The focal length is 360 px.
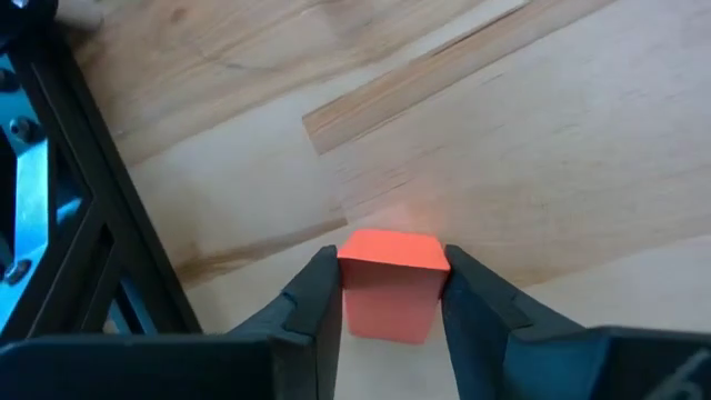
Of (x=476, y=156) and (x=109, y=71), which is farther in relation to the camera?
(x=109, y=71)

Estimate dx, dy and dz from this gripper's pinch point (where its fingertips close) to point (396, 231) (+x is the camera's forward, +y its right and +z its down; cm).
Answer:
(2.3, 0.4, -0.9)

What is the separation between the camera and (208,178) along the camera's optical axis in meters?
0.15

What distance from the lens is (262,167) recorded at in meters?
0.14

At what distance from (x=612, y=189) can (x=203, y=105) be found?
0.15 m

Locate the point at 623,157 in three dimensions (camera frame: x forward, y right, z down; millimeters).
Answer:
(111, 83, -14)

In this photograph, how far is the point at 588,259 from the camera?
11.9 cm

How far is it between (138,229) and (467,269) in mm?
135

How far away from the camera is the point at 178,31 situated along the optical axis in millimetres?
138

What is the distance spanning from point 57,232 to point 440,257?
0.13 m

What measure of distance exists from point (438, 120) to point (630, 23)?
0.200ft

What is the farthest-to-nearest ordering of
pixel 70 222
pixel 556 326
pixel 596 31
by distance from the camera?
1. pixel 70 222
2. pixel 596 31
3. pixel 556 326

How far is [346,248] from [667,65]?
108mm

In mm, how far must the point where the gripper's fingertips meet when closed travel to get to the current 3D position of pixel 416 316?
16

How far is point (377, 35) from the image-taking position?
0.12 meters

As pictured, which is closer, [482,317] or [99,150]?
[482,317]

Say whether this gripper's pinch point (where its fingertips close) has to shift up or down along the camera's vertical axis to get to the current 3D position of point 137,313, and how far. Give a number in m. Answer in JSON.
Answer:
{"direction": "down", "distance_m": 0.026}

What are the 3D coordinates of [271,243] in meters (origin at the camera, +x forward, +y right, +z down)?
(0.145, -0.035, 0.016)

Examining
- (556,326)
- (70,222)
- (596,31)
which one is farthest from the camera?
(70,222)

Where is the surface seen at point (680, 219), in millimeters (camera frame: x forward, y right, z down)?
(110, 100, 5)

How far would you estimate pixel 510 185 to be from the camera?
12.0cm

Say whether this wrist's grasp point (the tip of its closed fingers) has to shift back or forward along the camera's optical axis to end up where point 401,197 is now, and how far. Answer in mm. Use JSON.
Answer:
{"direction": "forward", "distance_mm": 20}

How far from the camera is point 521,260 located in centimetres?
12.4

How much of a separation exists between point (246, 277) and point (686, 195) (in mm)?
157

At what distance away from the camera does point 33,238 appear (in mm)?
122

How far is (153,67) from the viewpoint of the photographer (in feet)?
0.47
